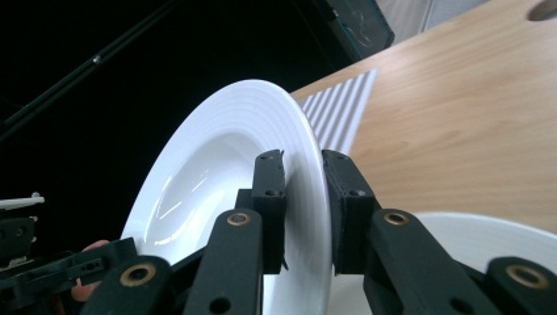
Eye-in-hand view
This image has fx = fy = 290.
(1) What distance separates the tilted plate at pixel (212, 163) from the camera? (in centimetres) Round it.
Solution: 21cm
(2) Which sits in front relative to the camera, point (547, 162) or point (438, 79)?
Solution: point (547, 162)
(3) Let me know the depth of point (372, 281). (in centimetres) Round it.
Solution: 7cm
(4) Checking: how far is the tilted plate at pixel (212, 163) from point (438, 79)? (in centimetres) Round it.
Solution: 29cm
